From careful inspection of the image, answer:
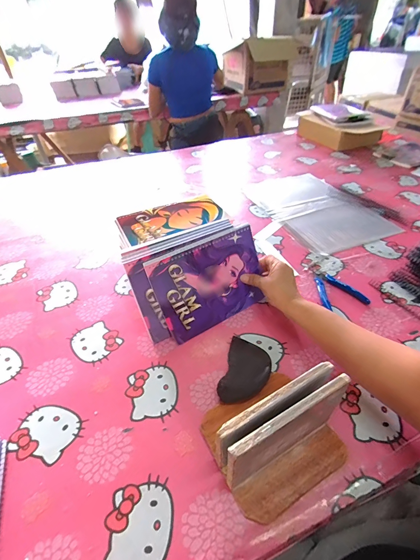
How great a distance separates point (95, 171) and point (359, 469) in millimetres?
1134

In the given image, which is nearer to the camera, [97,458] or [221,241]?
[97,458]

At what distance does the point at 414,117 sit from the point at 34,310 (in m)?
2.472

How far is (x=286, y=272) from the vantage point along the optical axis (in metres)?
0.494

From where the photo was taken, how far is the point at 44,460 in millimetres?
366

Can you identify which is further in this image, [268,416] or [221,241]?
[221,241]

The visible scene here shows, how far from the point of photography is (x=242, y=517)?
12.53 inches

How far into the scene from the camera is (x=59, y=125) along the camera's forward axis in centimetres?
173.3

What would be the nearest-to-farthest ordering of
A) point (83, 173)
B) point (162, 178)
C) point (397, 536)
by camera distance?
1. point (397, 536)
2. point (162, 178)
3. point (83, 173)

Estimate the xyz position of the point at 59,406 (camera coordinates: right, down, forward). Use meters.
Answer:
(-0.217, 0.182, 0.416)

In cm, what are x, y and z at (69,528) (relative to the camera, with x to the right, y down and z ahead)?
(-15.4, 27.3, 31.6)

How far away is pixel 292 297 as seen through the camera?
461 millimetres

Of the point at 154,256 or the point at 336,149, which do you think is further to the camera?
the point at 336,149

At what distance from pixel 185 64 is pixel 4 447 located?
69.94 inches

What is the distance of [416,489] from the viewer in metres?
0.423

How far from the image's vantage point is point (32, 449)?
0.376 meters

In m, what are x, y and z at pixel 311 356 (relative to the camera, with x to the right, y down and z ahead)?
(0.162, 0.122, 0.462)

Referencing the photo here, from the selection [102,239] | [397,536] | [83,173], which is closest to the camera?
[397,536]

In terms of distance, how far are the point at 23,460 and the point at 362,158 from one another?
1.238 metres

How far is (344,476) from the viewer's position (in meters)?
0.342

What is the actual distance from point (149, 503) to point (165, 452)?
54 millimetres

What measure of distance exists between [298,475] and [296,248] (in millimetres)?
460

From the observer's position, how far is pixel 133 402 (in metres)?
0.417
